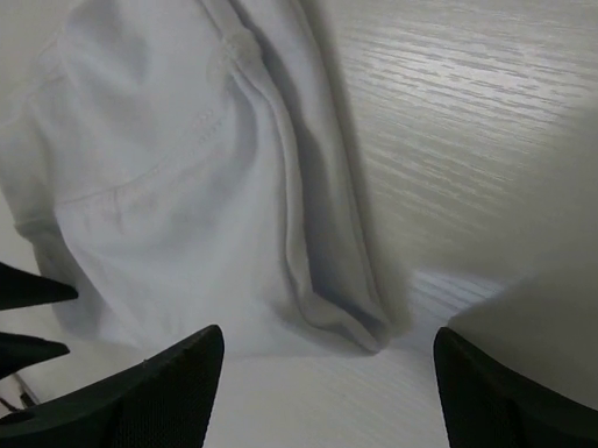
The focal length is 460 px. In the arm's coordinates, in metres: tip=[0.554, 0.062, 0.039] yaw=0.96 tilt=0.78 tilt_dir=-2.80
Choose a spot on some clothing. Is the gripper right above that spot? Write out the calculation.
Clothing: at (173, 175)
Where the gripper would land: (343, 324)
Error right in the picture ≈ -0.096 m
Error up in the picture ≈ 0.036 m
Picture right, in the arm's axes = (cos(yaw), sin(yaw)) = (cos(0.96), sin(0.96)) = (0.574, 0.819)
Picture up, in the arm's axes = (-sin(yaw), cos(yaw)) = (-0.819, 0.574)
Move = error right · picture right + error up · picture up = -0.096 · (0.574, 0.819) + 0.036 · (-0.819, 0.574) = (-0.085, -0.058) m
Goal = tip + move = (0.554, 0.062) + (-0.085, -0.058) = (0.469, 0.004) m
Length of the move = √((-0.085)² + (-0.058)²) = 0.103 m
Lined up (within 0.02 m)? 0.103 ≥ 0.02, so no
